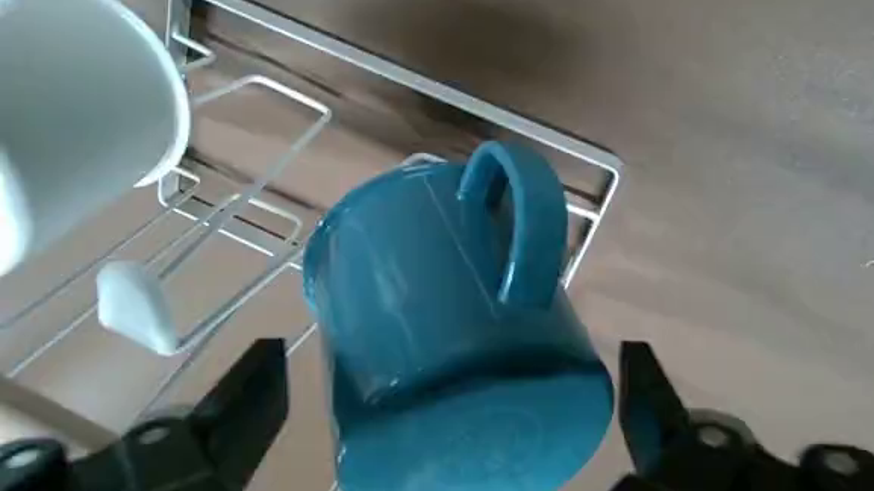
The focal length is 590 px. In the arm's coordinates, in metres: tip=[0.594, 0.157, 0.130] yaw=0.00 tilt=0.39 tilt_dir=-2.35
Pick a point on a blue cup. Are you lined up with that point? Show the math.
Blue cup: pixel (455, 343)
Where the gripper would land: (456, 352)
Offset right in the picture ≈ 0.010 m
Offset up in the picture ≈ 0.026 m
Picture right, in the arm's axes = (cos(yaw), sin(yaw)) = (cos(0.00), sin(0.00)) = (1.000, 0.000)
Picture up, in the arm's axes = (-sin(yaw), cos(yaw)) = (0.000, 1.000)
Move = offset right × picture right + offset up × picture up = 0.010 × (1.000, 0.000) + 0.026 × (0.000, 1.000) = (0.010, 0.026) m
Target = tip + move = (0.594, 0.157) + (0.010, 0.026) = (0.604, 0.183) m
Length of the move = √(0.010² + 0.026²) = 0.028 m
Lined up (within 0.02 m)? 0.028 ≥ 0.02, so no
